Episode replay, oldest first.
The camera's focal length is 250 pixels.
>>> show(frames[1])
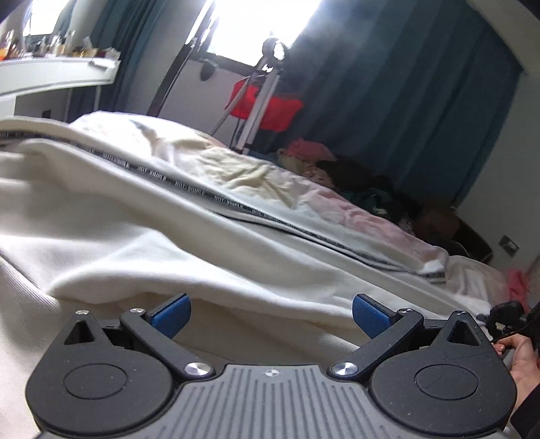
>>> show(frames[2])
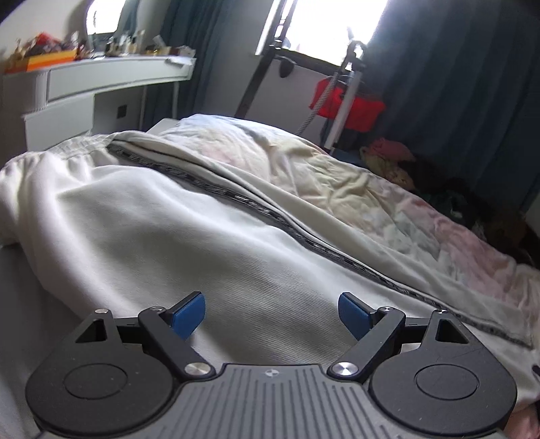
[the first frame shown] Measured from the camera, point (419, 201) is 162 cm away.
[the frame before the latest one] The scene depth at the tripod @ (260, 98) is 98 cm.
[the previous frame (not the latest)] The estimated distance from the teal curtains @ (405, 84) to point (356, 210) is 133 cm.
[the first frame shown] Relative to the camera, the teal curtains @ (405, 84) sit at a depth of 130 cm.
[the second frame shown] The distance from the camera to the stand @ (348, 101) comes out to 98 cm.
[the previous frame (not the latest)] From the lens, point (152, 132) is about 41 cm away.
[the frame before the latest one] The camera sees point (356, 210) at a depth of 62 cm.
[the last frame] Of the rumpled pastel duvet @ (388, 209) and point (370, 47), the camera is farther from point (370, 47).
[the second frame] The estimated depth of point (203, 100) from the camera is 160 cm.
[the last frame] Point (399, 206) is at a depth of 55 cm.
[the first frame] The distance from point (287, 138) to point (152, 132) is 124 cm.
